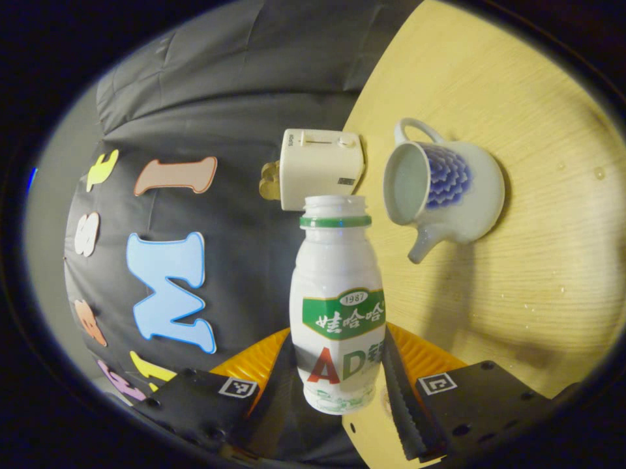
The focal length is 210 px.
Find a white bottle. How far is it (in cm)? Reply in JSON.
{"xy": [336, 305], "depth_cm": 9.1}
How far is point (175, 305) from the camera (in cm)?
43.2
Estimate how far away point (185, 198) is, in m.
0.519
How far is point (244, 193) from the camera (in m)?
0.559
